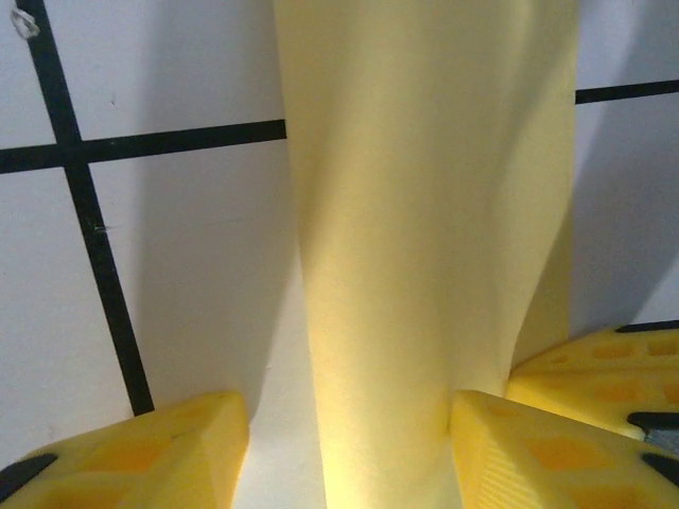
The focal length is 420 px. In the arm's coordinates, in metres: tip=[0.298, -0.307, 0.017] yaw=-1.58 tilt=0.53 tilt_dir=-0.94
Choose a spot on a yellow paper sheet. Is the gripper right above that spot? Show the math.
Yellow paper sheet: pixel (430, 110)
Spot straight below the gripper: (329, 395)
Error right in the picture ≈ 0.023 m
Error up in the picture ≈ 0.067 m
Picture right, in the arm's axes = (cos(yaw), sin(yaw)) = (cos(-1.58), sin(-1.58)) = (-0.009, -1.000)
Picture up, in the arm's axes = (-sin(yaw), cos(yaw)) = (1.000, -0.009)
Move = error right × picture right + error up × picture up = 0.023 × (-0.009, -1.000) + 0.067 × (1.000, -0.009) = (0.067, -0.024) m
Goal = tip + move = (0.298, -0.307) + (0.067, -0.024) = (0.365, -0.331) m
Length of the move = √(0.067² + (-0.024)²) = 0.071 m
Lined up (within 0.02 m)? 0.071 ≥ 0.02, so no
